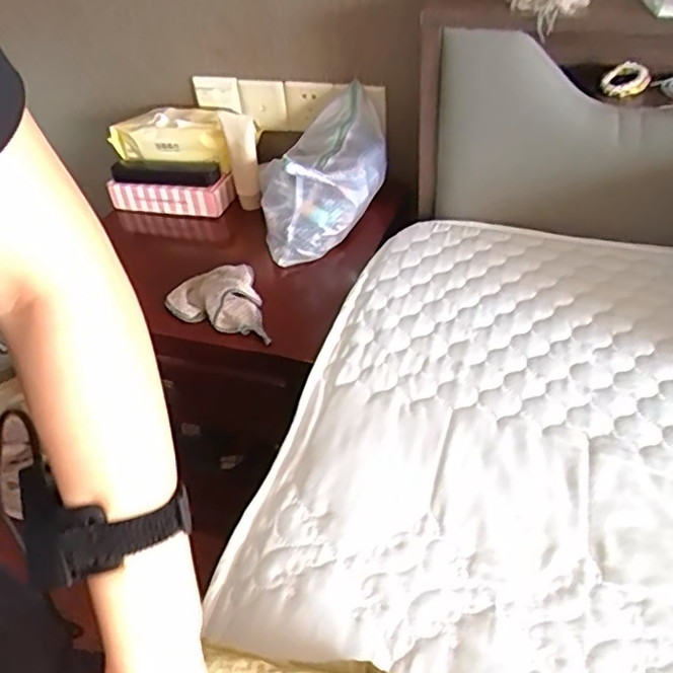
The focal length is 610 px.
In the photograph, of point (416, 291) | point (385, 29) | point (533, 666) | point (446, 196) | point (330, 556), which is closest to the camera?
point (533, 666)

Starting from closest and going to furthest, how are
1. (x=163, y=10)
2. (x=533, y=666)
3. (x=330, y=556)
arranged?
(x=533, y=666) → (x=330, y=556) → (x=163, y=10)

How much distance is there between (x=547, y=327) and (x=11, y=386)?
0.905 meters

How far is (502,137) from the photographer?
1094mm

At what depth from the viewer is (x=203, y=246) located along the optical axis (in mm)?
1036

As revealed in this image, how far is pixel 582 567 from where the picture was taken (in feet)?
1.614

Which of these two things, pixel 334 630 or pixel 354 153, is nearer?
pixel 334 630

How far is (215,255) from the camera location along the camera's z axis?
1031 millimetres

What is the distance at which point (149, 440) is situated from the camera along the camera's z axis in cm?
30.3

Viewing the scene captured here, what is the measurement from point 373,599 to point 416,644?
1.83 inches

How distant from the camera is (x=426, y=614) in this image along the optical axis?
475 millimetres

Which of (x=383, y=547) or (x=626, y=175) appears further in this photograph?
(x=626, y=175)

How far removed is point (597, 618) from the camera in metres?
0.463

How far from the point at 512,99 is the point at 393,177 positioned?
216 millimetres

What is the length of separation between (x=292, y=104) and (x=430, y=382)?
576mm

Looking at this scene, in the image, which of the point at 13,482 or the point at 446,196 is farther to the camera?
the point at 446,196

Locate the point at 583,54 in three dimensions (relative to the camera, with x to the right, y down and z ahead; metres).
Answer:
(0.304, -0.348, 0.753)

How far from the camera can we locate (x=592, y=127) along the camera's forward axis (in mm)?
823

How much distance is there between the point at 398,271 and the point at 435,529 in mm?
367

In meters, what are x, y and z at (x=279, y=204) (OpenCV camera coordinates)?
(-0.080, -0.184, 0.853)

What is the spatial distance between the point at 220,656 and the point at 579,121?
772 mm

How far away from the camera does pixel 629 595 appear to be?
47.5 centimetres

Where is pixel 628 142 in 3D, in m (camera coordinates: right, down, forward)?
(0.383, -0.254, 0.801)
